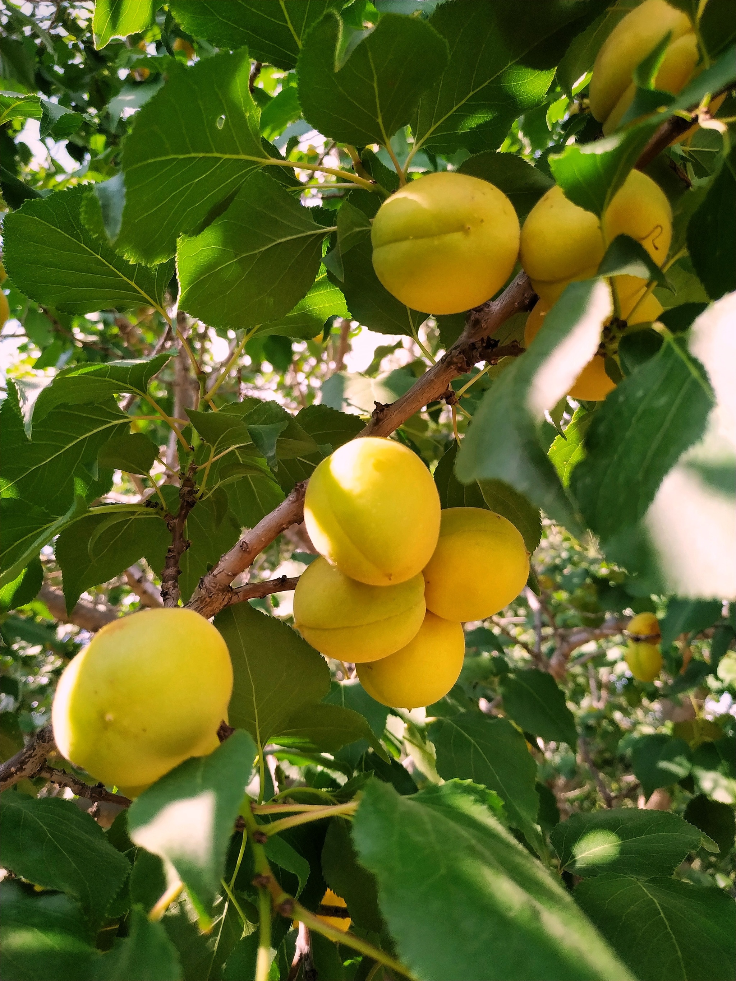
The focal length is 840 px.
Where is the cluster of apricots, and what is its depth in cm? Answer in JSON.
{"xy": [399, 572], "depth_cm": 25.9}
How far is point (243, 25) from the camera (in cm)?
30.1
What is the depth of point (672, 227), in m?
0.26
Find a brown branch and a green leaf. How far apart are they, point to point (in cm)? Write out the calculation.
Brown branch: at (178, 538), depth ≈ 31.9 cm
Green leaf: at (530, 399), depth ≈ 20.4 cm
Difference across the image ≈ 11.9 cm
Depth difference = 31.9 − 20.4 = 11.5 cm
Distance = √(difference across the image² + depth difference²) = √(11.9² + 11.5²) = 16.5 cm
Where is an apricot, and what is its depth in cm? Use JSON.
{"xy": [143, 697], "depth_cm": 22.0}
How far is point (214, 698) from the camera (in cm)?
22.9
